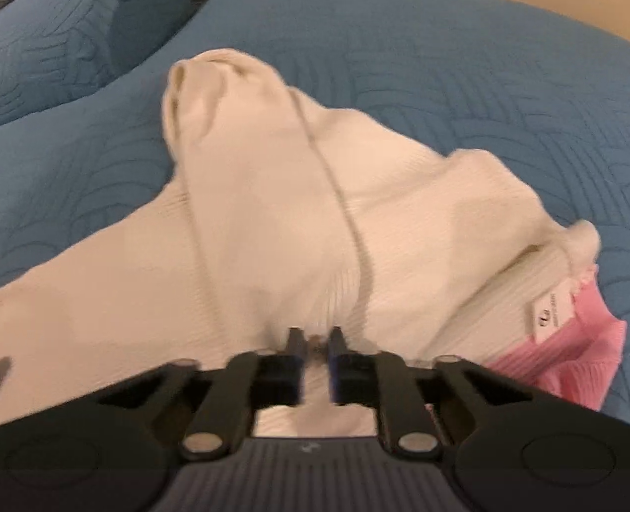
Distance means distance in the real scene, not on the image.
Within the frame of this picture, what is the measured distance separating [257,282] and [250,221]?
30 millimetres

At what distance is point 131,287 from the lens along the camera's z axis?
0.19 metres

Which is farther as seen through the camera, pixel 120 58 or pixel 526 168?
pixel 120 58

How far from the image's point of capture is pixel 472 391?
0.244 ft

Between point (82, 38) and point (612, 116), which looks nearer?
point (612, 116)

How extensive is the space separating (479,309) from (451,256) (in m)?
0.03

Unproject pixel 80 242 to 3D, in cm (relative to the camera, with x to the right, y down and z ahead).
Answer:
(-16.1, -1.1, 21.6)

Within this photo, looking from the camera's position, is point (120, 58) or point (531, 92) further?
point (120, 58)

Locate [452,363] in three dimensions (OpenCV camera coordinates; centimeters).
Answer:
(3.7, 2.8, 9.1)

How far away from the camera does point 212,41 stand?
389 mm

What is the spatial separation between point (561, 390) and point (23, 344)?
1.002ft

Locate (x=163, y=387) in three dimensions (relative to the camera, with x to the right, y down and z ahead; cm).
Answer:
(-3.5, 3.0, 7.6)

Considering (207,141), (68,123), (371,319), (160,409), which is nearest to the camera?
(160,409)

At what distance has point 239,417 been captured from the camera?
68 millimetres

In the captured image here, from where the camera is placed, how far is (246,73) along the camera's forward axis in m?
0.24

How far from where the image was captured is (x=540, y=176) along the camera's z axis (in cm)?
21.7

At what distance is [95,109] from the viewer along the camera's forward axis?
1.130 feet

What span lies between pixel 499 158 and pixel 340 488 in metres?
0.24

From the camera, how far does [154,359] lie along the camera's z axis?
165 millimetres

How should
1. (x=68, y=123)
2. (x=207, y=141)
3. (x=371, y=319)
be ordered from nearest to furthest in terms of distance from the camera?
(x=371, y=319), (x=207, y=141), (x=68, y=123)

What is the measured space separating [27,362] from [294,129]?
0.719ft

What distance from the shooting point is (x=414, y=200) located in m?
0.18

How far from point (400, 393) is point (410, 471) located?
0.084ft
